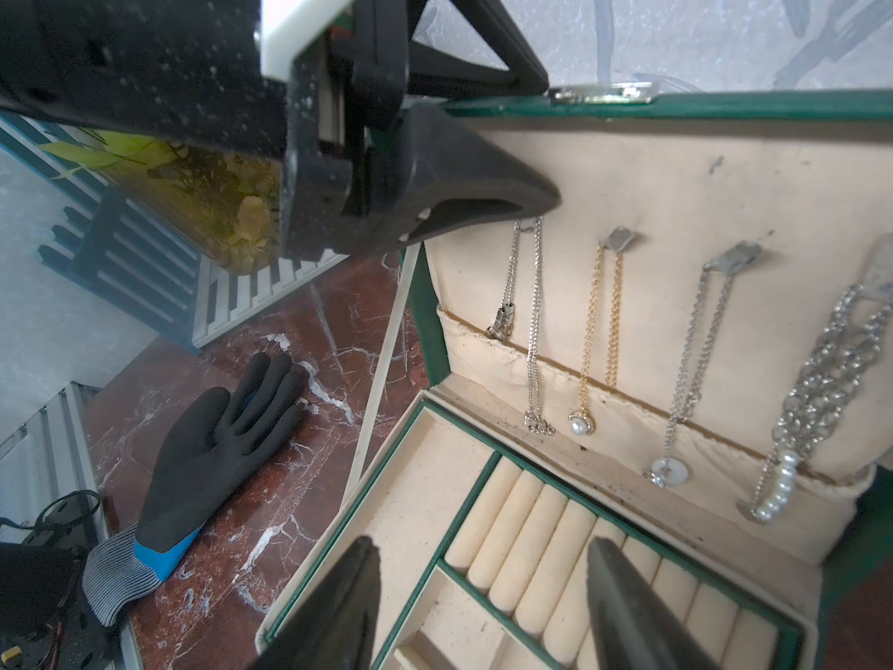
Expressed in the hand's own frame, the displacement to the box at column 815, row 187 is 9 centimeters right, 8 centimeters up and 5 centimeters forward.
